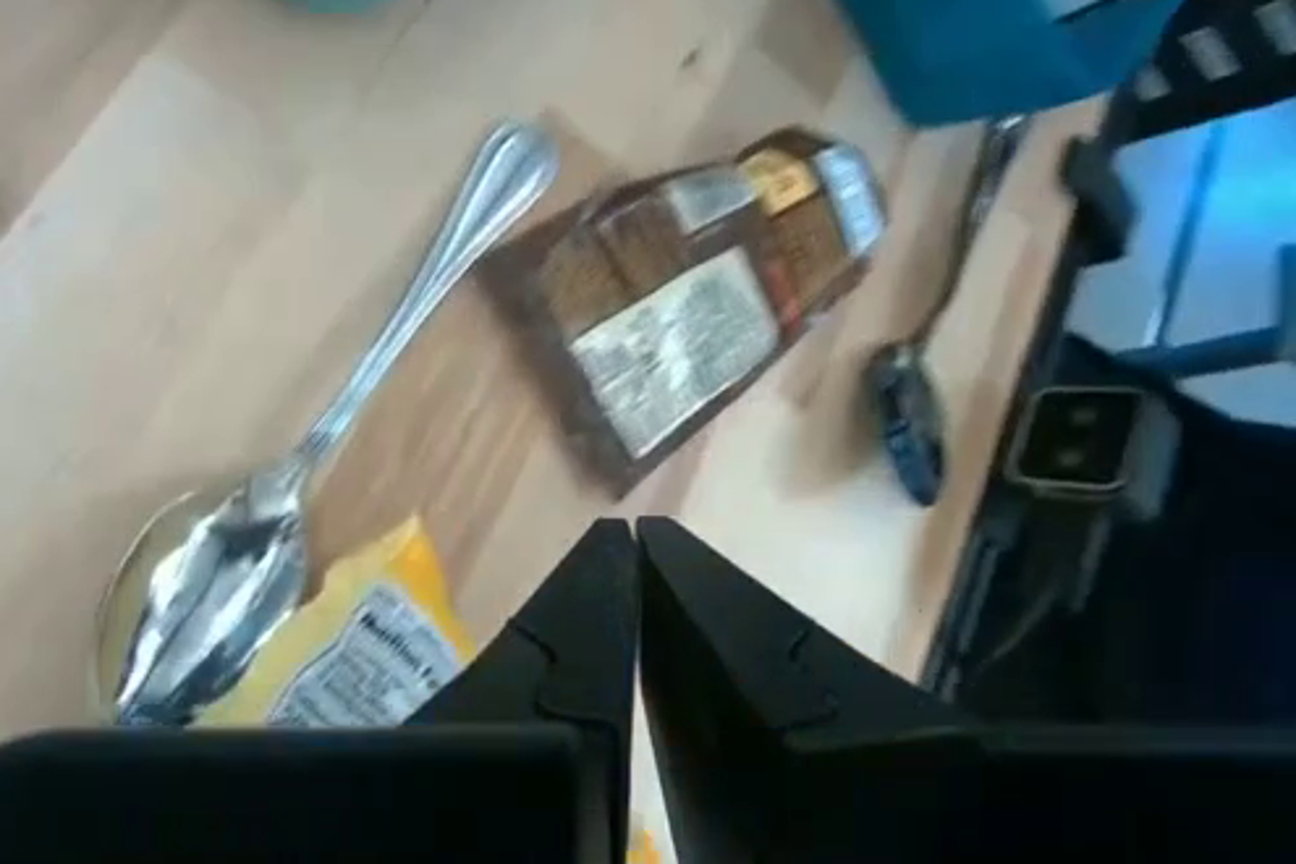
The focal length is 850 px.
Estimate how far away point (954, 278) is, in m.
0.334
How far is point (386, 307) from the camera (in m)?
0.220
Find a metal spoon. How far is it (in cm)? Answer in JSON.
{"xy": [226, 585], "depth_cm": 18.0}
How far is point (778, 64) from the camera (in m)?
0.295
